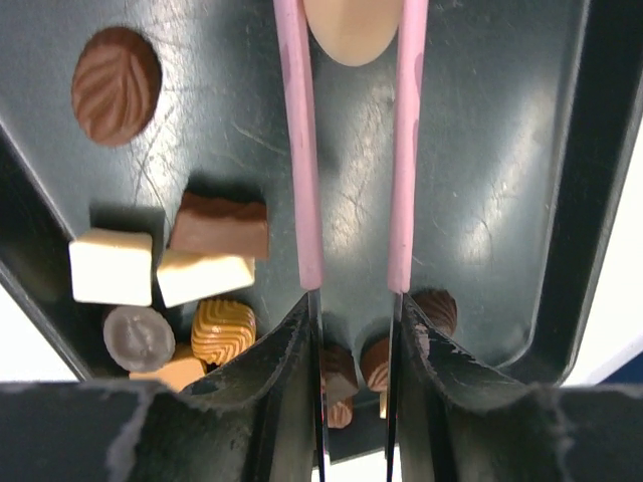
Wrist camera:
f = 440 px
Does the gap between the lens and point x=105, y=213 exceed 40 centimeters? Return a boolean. false
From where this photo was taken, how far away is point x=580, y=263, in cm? 20.2 centimeters
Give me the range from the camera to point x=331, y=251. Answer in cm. 20.0 centimeters
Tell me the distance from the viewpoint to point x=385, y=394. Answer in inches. 9.8 inches
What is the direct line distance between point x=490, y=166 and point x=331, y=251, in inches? 3.2 inches
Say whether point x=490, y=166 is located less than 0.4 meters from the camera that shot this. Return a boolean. true
